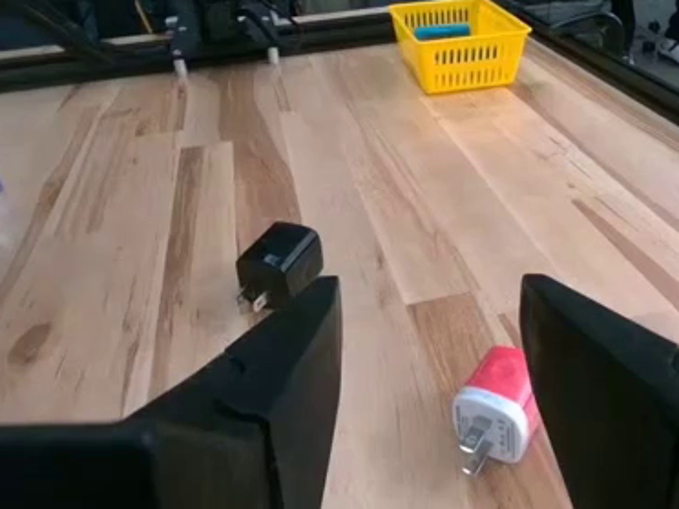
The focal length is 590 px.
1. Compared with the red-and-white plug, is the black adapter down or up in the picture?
up
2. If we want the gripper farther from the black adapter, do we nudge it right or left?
right
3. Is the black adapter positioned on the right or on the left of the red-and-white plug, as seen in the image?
left
